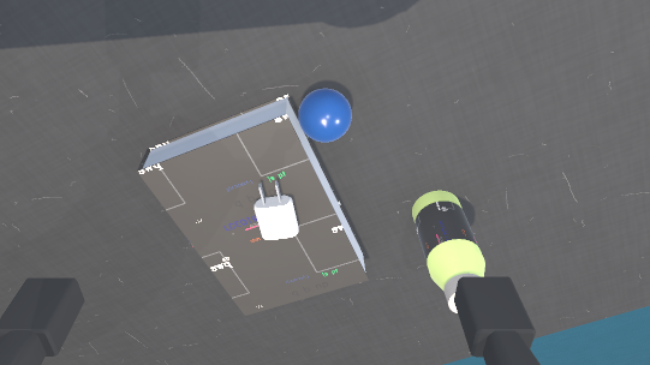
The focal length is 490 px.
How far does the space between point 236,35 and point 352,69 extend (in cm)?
8.8

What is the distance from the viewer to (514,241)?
47.8 centimetres

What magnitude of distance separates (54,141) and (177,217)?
117mm

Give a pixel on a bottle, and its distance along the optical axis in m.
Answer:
(447, 241), 0.386 m

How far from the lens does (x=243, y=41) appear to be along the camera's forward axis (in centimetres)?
35.0

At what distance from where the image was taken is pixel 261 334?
544mm

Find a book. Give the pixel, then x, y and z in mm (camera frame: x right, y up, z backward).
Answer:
[227, 192], at (-77, -8, -387)

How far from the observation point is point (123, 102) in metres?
0.373

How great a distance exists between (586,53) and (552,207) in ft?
0.476

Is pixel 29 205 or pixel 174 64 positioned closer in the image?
pixel 174 64

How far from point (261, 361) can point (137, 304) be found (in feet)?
0.525

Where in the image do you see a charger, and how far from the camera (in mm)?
(275, 216), 382 mm

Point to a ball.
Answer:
(325, 115)

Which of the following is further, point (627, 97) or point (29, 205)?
point (29, 205)

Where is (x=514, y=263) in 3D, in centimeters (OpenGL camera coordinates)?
(18.6, -7.9, -49.5)

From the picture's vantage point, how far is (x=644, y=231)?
1.562 ft

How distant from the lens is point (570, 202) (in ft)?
1.482

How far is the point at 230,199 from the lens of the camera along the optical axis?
391 mm

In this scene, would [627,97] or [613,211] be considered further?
[613,211]

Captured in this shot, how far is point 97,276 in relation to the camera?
0.482 m

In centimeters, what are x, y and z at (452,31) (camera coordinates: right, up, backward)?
(9.0, 10.8, -35.4)
